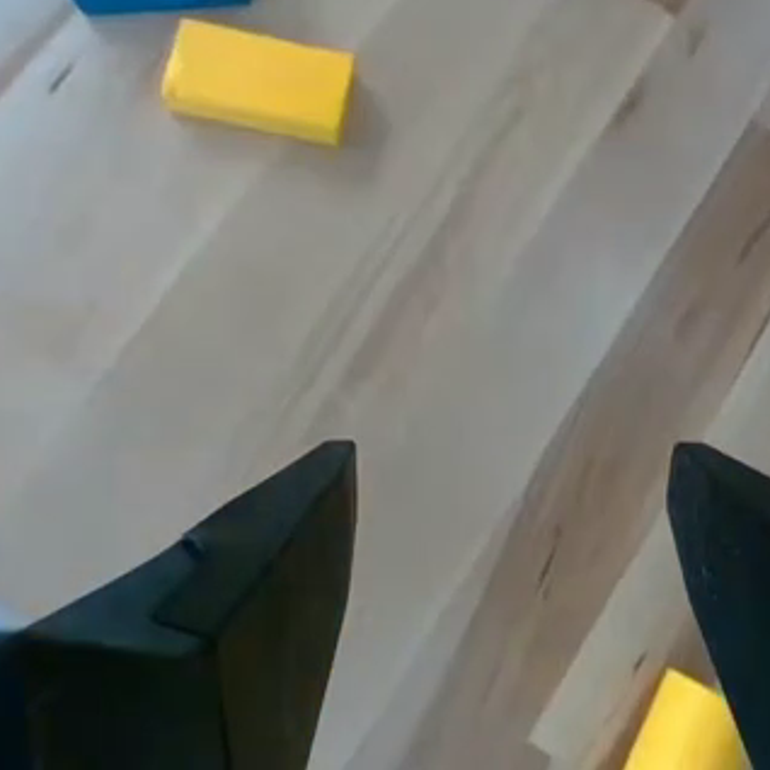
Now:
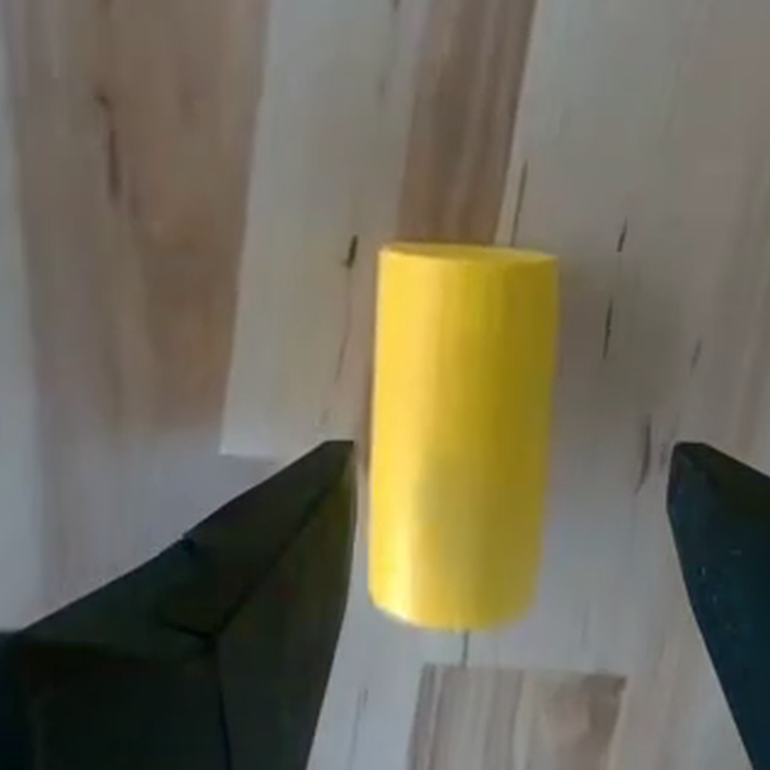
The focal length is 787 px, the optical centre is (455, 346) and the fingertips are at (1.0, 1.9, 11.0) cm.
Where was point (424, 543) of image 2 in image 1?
out of view
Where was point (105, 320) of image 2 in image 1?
[507, 639]
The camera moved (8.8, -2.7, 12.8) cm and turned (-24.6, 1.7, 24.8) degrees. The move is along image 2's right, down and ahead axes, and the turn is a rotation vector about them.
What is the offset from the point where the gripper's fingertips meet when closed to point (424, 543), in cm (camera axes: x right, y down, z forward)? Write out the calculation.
In image 1: out of view, so can't triangulate
Depth by eye ≈ 12.6 cm
Right of the camera = (x - centre x) * depth / focal length = (424 - 455) * 12.6 / 787 = -0.5 cm
Down from the camera = (y - centre y) * depth / focal length = (543 - 346) * 12.6 / 787 = 3.2 cm
From the fingertips = (right, down, depth) - fingertips = (-0.5, 3.2, 12.6) - (1.0, 1.9, 11.0) = (-1.5, 1.3, 1.6) cm
Between the fingers? maybe
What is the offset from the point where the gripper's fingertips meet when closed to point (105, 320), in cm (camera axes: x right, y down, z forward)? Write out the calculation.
In image 1: (507, 639)
Lens distortion: small
Corrected for the turn = (507, 639) rotated by (24.6, -1.7, -24.8) degrees = (523, 258)
Disparity in x = 523 - 105 = 418 px
Pixels from centre = 523 - 455 = 68 px
Depth = (focal length * move right - pixels from centre * move ahead) / disparity = (787 * 8.8 - 68 * 12.8) / 418 = (6925.6 - 870.4) / 418 = 6055.2 / 418 = 14.5 cm
Right of the camera = (x - centre x) * depth / focal length = (105 - 455) * 14.5 / 787 = -6.4 cm
Down from the camera = (y - centre y) * depth / focal length = (320 - 346) * 14.5 / 787 = -0.5 cm
From the fingertips = (right, down, depth) - fingertips = (-6.4, -0.5, 14.5) - (1.0, 1.9, 11.0) = (-7.4, -2.4, 3.5) cm
Between the fingers? no
